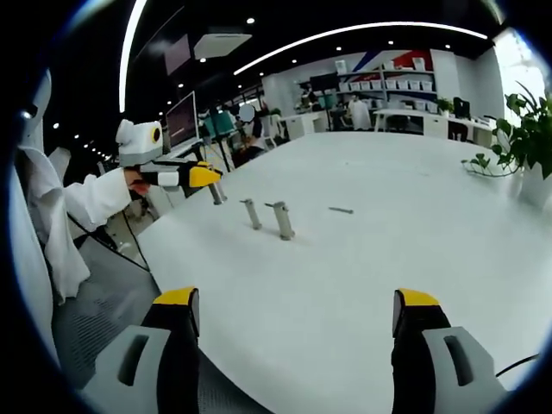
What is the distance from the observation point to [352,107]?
3.567 m

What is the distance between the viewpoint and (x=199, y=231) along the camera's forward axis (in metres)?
0.398

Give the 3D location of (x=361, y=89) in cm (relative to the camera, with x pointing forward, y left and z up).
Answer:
(411.1, -215.8, 352.6)

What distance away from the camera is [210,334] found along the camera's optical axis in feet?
0.584

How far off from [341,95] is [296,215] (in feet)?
19.028

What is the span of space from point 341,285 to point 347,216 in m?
0.149

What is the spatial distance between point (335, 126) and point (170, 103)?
4.688 m

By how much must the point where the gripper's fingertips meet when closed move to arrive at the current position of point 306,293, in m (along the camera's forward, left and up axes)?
(0.087, -0.020, -0.042)

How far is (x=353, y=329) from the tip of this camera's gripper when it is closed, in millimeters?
98

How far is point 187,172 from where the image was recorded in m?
0.236

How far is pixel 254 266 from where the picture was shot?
0.273 metres

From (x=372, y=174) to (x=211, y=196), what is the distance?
50.1cm

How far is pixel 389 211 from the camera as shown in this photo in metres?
0.308

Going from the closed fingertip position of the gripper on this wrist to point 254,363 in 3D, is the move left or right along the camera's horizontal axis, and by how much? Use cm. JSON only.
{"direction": "left", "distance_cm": 3.8}

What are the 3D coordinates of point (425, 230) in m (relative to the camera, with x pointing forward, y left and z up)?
(0.240, -0.231, -0.033)

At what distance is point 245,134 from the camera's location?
247.8cm

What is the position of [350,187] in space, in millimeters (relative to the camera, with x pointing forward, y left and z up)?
(417, -151, 56)

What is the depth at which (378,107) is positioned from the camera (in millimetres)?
4093

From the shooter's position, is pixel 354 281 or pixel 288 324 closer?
pixel 288 324

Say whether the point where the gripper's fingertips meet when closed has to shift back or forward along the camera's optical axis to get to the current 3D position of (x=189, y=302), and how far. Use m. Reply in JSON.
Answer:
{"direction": "back", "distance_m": 0.068}

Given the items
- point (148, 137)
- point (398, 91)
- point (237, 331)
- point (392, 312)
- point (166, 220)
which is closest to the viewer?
point (392, 312)

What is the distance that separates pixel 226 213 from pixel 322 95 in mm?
4143

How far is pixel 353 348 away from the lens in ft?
0.452

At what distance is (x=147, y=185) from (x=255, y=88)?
6557 mm

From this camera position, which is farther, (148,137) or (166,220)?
(166,220)

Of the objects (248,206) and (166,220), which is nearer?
(248,206)

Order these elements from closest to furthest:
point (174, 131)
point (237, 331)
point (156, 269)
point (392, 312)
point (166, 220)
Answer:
point (392, 312) → point (237, 331) → point (156, 269) → point (166, 220) → point (174, 131)
